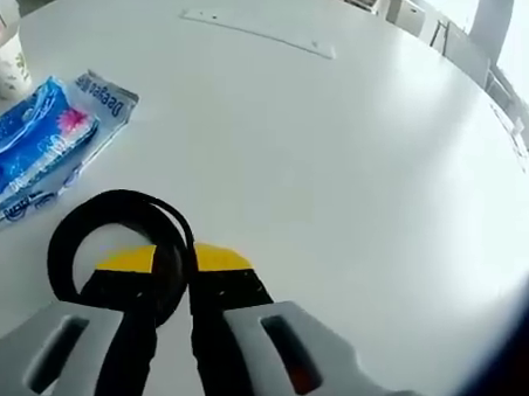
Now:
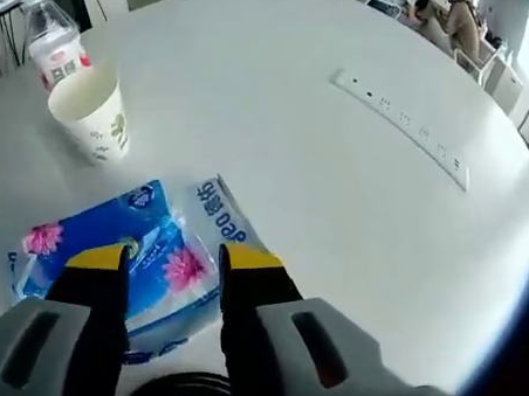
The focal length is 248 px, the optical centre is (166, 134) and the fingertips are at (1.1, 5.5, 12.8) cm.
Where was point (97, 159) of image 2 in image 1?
[9, 89]
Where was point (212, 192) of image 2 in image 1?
[85, 79]
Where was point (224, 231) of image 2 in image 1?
[97, 96]
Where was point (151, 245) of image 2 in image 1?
[44, 100]
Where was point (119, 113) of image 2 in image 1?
[21, 53]
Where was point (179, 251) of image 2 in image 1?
[66, 112]
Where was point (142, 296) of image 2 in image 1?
[43, 141]
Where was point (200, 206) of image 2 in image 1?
[78, 88]
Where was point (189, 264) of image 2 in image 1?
[74, 117]
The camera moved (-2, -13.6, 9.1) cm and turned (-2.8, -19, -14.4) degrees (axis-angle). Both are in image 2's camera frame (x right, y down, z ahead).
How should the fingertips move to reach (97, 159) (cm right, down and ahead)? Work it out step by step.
In image 1: (9, 89)
Lens distortion: too large to triangulate
Estimated depth ≈ 23.5 cm
Right of the camera ≈ -6.8 cm
Down from the camera ≈ 2.4 cm
From the fingertips = (right, down, depth) − fingertips = (-6.8, 2.4, 23.5) − (1.1, 5.5, 12.8) = (-7.9, -3.1, 10.7) cm
Between the fingers? no
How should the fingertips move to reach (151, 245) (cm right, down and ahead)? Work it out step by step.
In image 1: (44, 100)
Lens distortion: too large to triangulate
Estimated depth ≈ 14.9 cm
Right of the camera ≈ -1.0 cm
Down from the camera ≈ 7.2 cm
From the fingertips = (right, down, depth) − fingertips = (-1.0, 7.2, 14.9) − (1.1, 5.5, 12.8) = (-2.1, 1.7, 2.1) cm
Between the fingers? no
